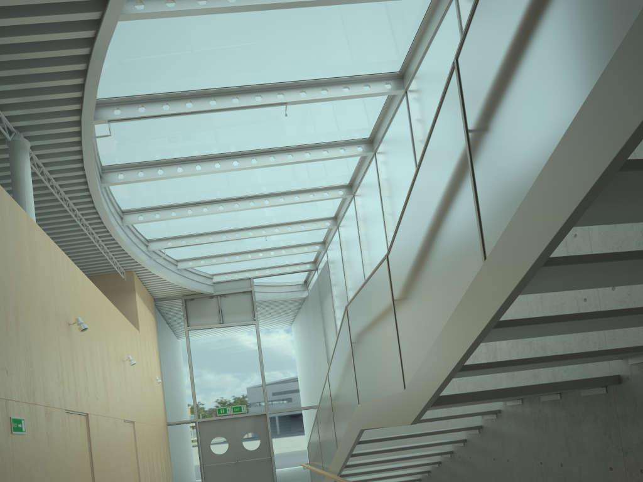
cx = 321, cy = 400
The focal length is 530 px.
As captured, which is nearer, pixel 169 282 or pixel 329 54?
pixel 329 54

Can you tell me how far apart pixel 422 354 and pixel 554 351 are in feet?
5.99

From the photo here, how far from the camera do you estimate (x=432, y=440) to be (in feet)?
25.6

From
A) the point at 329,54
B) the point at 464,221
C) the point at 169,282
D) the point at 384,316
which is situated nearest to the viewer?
the point at 464,221

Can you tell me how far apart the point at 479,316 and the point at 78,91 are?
17.8 ft

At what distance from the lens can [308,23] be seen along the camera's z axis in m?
6.01

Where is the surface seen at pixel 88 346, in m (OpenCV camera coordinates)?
(-3.28, -0.77, 7.49)

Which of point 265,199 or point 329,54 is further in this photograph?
point 265,199

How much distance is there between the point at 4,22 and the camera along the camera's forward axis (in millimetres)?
4603

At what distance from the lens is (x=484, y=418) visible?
6.04 metres

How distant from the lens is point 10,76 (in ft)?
17.6

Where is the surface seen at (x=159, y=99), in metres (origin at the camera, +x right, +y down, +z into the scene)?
(-2.06, -3.84, 6.81)

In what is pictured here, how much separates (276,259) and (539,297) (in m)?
11.1

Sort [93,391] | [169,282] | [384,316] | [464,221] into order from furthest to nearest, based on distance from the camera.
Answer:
[169,282], [93,391], [384,316], [464,221]

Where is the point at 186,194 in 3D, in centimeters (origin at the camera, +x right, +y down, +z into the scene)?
(-247, -377, 978)

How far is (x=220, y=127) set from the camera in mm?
7771

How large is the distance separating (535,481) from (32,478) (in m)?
4.77

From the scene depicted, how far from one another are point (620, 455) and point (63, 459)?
5.45m

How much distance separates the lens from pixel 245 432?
1516 centimetres

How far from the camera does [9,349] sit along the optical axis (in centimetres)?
481

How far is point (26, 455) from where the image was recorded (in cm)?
493

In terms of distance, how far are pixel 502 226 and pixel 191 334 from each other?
536 inches
